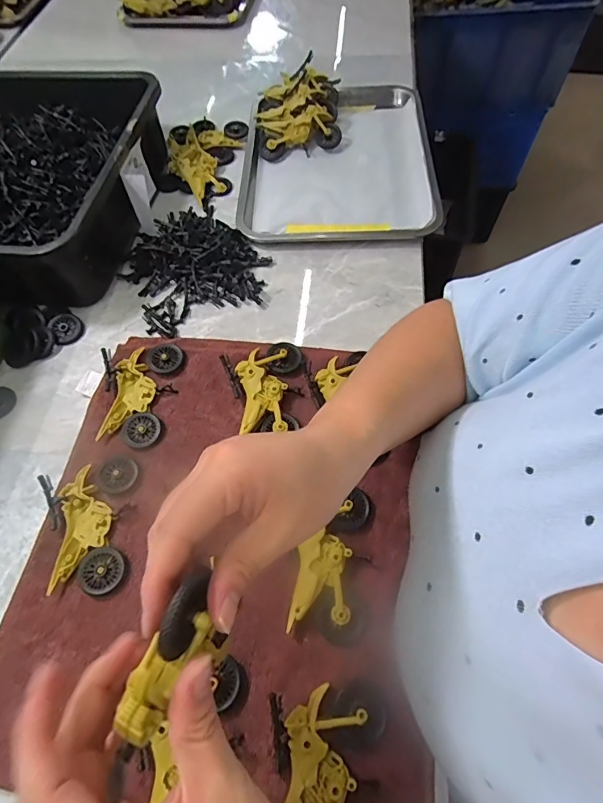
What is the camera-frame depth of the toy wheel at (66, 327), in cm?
50.3
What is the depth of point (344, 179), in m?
0.620
